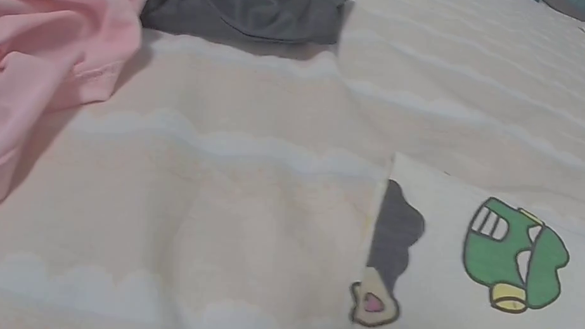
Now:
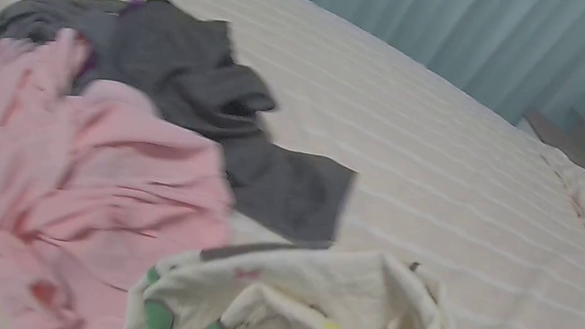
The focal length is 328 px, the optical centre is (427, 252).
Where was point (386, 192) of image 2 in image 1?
[408, 16]
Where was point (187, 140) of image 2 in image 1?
out of view
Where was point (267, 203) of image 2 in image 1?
[214, 10]
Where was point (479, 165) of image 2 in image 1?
[516, 18]
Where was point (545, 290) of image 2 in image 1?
out of view
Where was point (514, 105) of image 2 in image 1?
out of view
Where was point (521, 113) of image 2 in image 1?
out of view
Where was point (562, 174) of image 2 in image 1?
out of view
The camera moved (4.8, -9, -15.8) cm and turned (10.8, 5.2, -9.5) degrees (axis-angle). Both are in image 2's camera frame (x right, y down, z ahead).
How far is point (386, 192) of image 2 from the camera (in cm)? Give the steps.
Same point in image 1: (408, 16)
Lens distortion: too large to triangulate
Depth by eye ≈ 47.7 cm
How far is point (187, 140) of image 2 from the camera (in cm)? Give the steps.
Same point in image 1: out of view, so can't triangulate
Depth by eye ≈ 24.5 cm
